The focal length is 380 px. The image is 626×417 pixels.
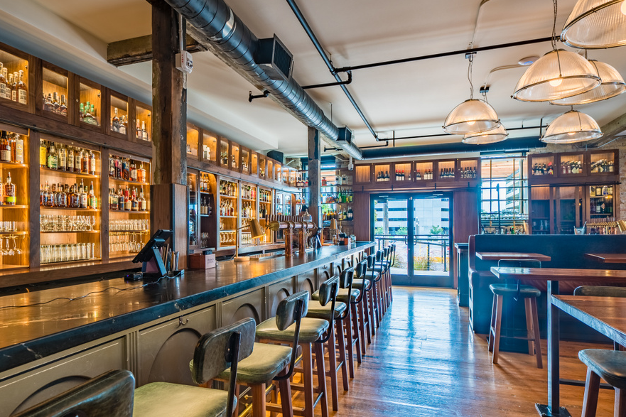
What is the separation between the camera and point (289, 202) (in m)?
10.2

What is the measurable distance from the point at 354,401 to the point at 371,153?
705 cm

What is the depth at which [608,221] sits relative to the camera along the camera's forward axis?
7740mm

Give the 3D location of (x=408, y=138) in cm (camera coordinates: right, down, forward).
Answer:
(229, -169, 941)

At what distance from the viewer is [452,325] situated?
5.68 m

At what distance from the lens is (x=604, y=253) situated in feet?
17.7

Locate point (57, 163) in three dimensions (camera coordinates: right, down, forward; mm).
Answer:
(-2706, -472, 3905)

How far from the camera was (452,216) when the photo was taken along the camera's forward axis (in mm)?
9400

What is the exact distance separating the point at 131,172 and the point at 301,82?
2751 mm

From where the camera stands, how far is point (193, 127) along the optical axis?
5.81 meters

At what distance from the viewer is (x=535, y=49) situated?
4.88 m

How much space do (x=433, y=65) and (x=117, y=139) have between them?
13.6 feet

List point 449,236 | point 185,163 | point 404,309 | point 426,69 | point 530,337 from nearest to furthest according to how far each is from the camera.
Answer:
1. point 185,163
2. point 530,337
3. point 426,69
4. point 404,309
5. point 449,236

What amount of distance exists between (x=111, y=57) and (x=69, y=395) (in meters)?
4.38

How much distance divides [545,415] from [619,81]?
9.24ft

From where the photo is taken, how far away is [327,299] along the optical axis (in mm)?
2581

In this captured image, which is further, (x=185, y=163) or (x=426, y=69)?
(x=426, y=69)

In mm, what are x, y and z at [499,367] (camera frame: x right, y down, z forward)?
(1909, 1641, 4011)

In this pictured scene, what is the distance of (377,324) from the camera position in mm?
5570

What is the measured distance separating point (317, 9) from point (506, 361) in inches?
165

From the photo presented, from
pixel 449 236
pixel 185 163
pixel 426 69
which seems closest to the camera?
pixel 185 163

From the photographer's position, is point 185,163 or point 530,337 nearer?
point 185,163
